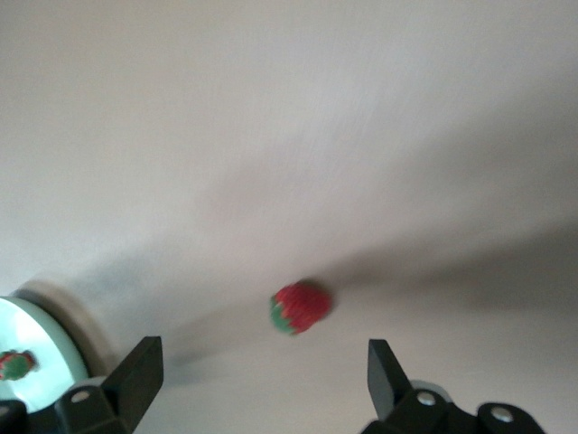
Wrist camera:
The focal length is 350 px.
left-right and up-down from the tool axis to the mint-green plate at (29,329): Left by 27cm; down by 8cm
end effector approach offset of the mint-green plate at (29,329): 20cm
